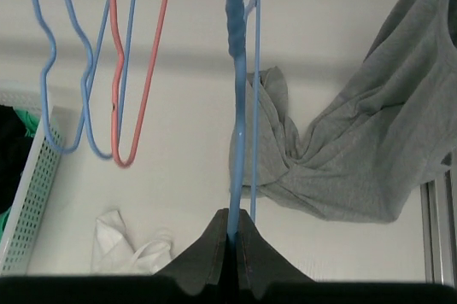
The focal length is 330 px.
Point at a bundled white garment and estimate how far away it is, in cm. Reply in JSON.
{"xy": [114, 255], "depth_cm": 49.7}
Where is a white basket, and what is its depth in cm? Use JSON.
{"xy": [17, 241], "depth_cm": 44.7}
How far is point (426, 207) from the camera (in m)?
0.482
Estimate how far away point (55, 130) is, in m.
0.522
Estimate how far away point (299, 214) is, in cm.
50.1
